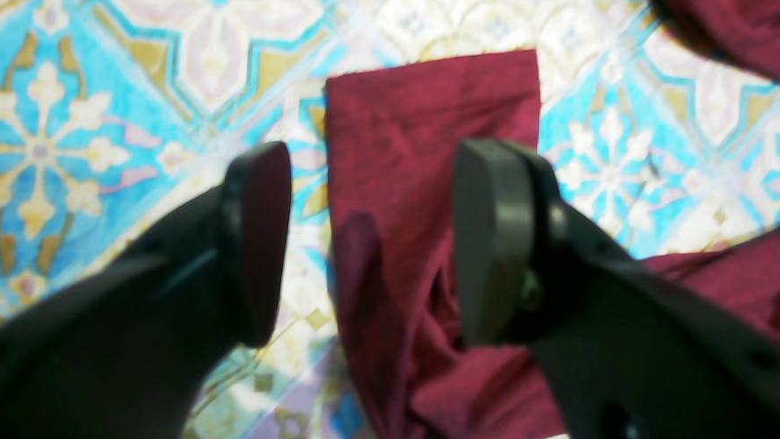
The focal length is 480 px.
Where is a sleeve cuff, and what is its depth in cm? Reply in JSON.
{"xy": [435, 90], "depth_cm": 21.5}
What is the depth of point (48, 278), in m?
0.18
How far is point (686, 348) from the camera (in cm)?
6.1
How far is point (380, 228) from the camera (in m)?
0.21
